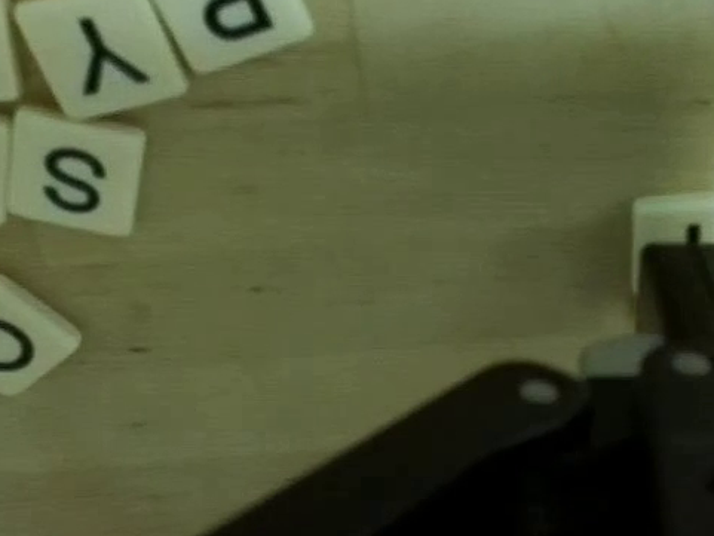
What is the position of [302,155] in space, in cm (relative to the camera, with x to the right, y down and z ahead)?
(-0.8, -1.8, 17.1)

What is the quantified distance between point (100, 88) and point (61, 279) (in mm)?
40

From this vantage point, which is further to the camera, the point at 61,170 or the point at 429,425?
the point at 61,170

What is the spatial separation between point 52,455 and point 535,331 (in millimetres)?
93

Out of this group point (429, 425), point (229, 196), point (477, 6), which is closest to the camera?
point (429, 425)

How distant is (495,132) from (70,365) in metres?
0.087

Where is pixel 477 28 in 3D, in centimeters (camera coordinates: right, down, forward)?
(1.8, -3.5, 15.6)

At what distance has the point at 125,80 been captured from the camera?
0.160 metres

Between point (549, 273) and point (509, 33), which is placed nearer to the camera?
point (509, 33)

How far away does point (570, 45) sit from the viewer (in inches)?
6.18

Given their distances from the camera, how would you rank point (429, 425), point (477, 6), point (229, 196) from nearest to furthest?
point (429, 425) < point (477, 6) < point (229, 196)

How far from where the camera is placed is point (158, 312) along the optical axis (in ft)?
0.626

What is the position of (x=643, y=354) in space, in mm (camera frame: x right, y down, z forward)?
(37, 11, 140)

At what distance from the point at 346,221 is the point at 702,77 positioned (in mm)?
61

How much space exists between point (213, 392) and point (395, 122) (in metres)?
0.065

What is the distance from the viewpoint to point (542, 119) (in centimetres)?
16.5

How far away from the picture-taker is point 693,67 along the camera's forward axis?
0.517 feet

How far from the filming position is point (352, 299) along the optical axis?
0.187m

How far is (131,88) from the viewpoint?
6.31 inches

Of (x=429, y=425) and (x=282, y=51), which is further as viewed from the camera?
(x=282, y=51)

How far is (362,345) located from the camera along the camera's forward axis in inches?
7.61

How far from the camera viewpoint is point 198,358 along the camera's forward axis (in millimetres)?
197

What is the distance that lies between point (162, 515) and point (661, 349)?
12.5cm
